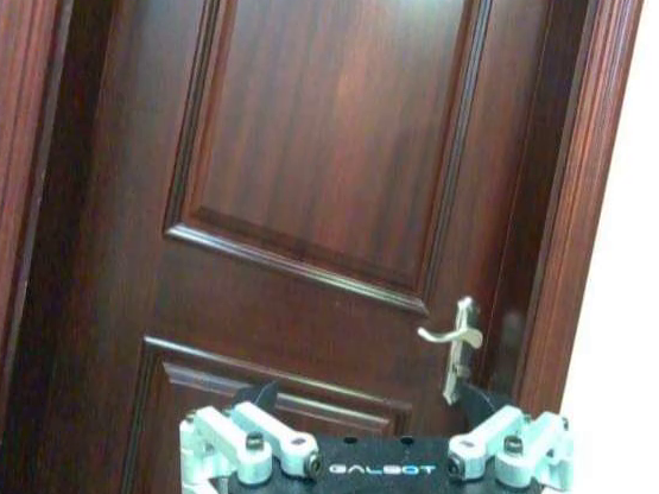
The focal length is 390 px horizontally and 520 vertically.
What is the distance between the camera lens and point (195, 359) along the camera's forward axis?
2.157 feet

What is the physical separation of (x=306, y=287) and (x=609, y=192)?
53.4 centimetres

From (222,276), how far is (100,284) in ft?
0.612

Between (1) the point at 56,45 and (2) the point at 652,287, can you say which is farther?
(2) the point at 652,287

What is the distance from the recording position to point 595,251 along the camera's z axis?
63.3 cm

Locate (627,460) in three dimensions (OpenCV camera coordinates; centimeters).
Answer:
(54.2, 29.1, 65.9)

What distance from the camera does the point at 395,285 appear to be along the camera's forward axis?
701 mm

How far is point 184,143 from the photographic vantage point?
643mm

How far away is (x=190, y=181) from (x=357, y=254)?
0.969 feet

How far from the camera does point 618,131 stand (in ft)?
2.073

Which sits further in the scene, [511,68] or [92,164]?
[511,68]

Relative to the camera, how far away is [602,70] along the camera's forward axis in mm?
607

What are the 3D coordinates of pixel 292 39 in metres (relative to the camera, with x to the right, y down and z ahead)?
(-0.061, -0.262, 0.663)

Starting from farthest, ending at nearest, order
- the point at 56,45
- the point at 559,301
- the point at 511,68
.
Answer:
the point at 511,68 → the point at 559,301 → the point at 56,45

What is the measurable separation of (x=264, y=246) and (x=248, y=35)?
26.2cm

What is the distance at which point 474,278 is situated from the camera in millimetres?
718

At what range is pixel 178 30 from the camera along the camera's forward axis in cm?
63.4

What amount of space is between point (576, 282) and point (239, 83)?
0.602 m

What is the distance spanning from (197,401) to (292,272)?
0.230 meters

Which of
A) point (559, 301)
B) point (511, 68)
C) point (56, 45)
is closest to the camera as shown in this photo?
point (56, 45)

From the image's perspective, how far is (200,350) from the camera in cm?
65.8

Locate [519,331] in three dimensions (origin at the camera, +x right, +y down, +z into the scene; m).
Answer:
(0.327, 0.109, 0.641)

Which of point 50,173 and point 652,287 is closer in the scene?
point 50,173
